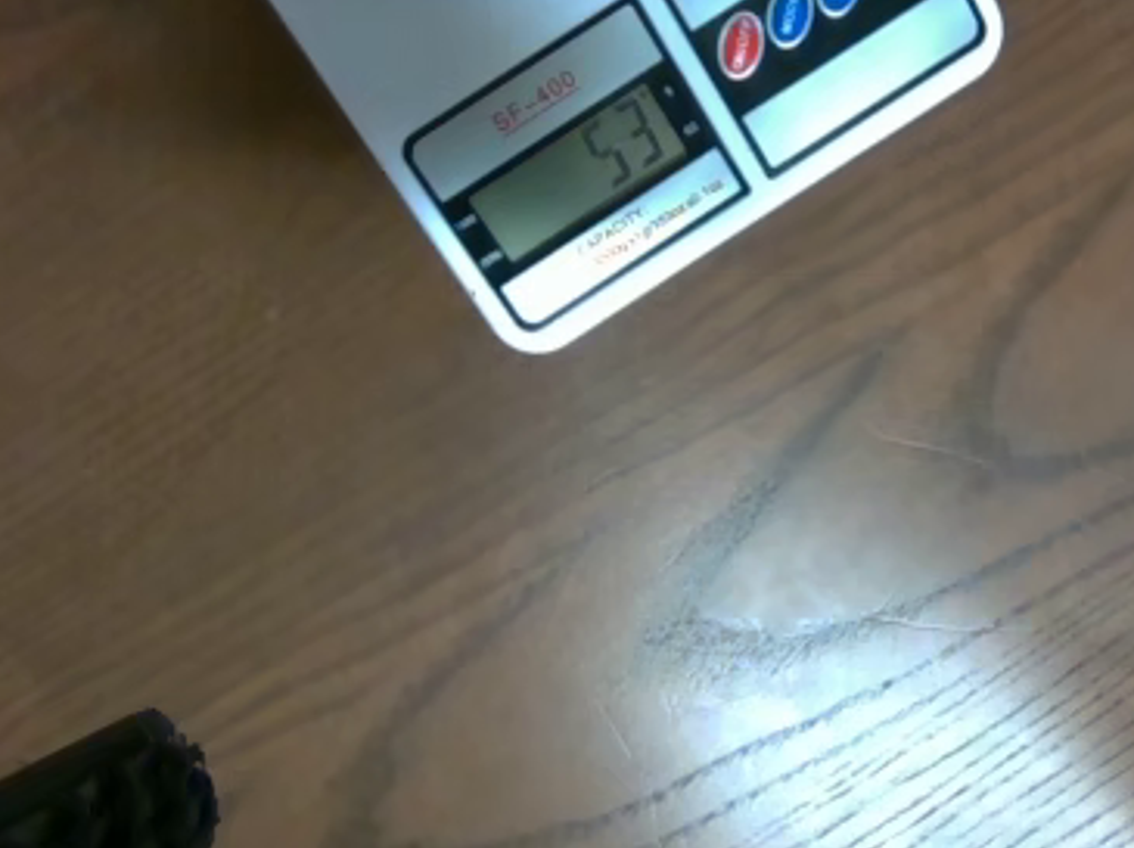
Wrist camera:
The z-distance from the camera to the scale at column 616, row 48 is 24.2 centimetres.
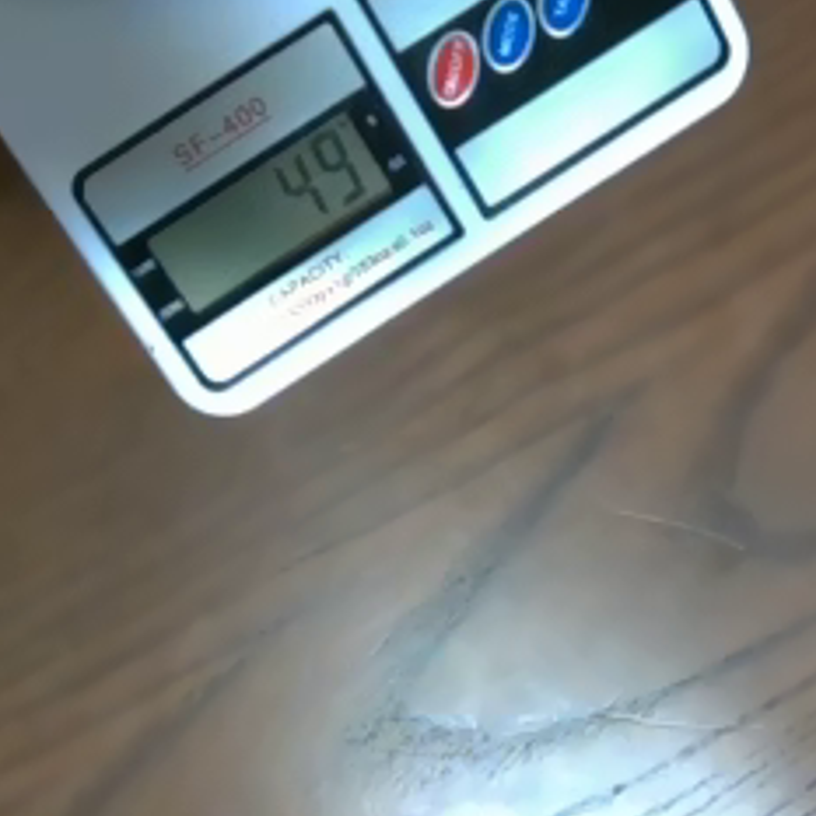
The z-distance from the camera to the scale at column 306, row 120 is 24.4 centimetres.
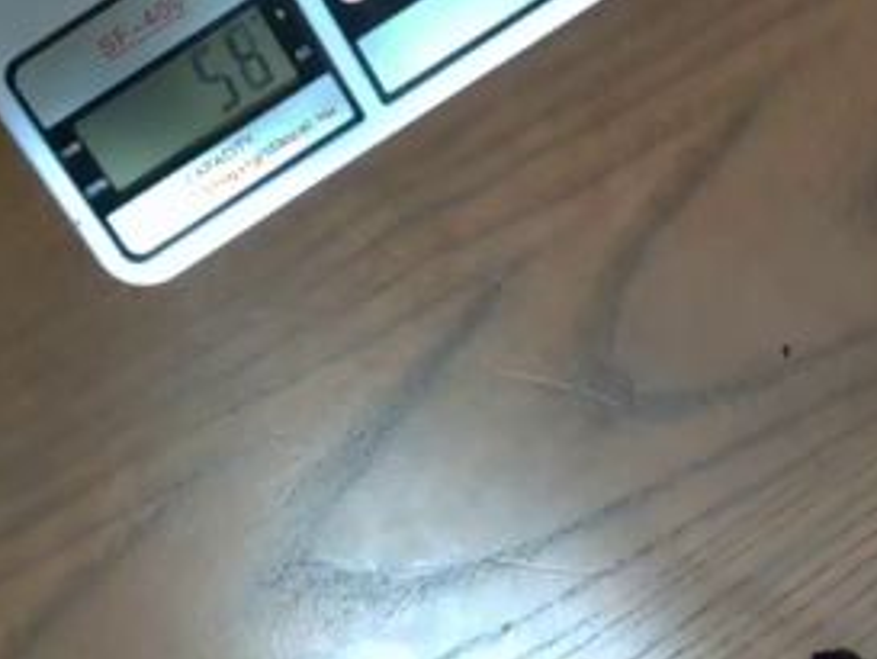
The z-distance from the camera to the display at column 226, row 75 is 24.8 centimetres.
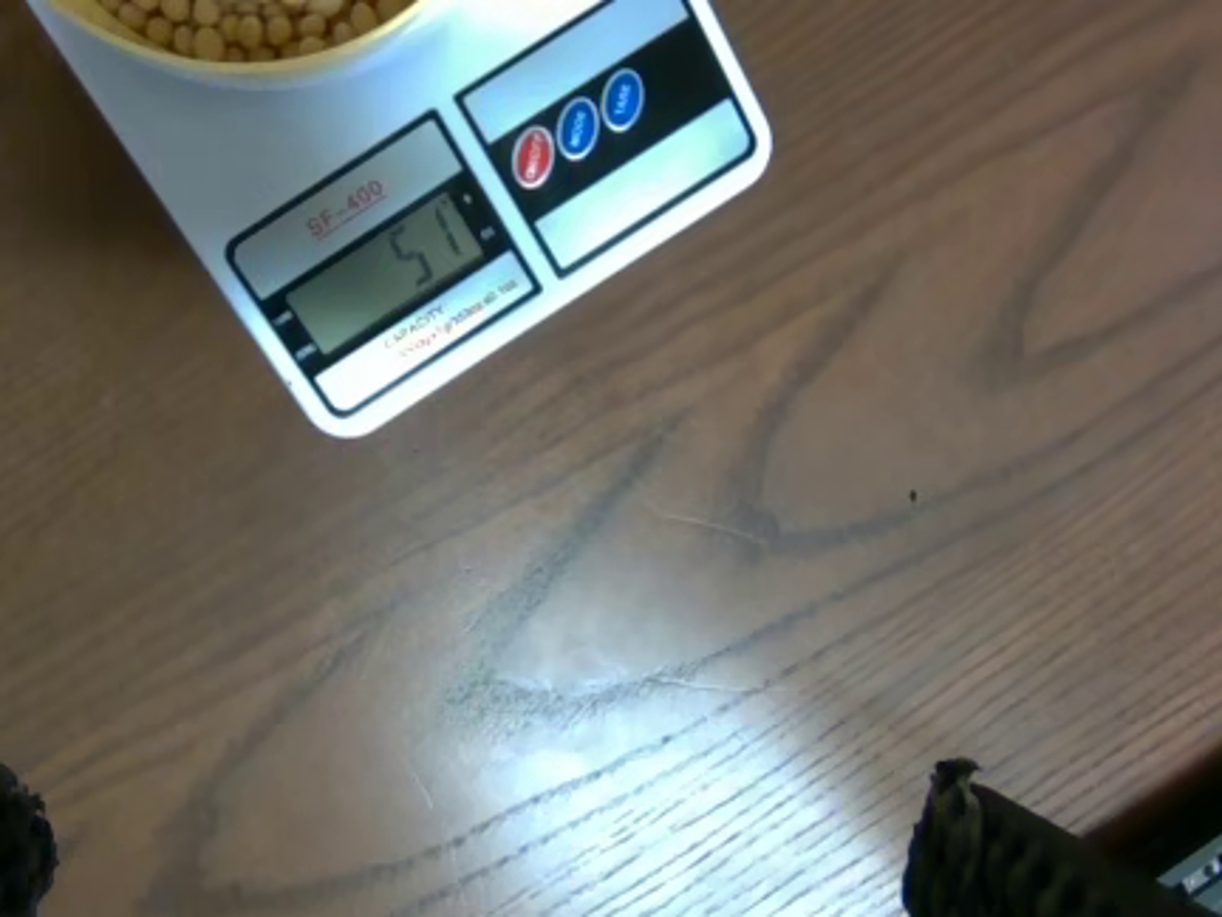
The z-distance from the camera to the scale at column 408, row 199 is 24.4 centimetres.
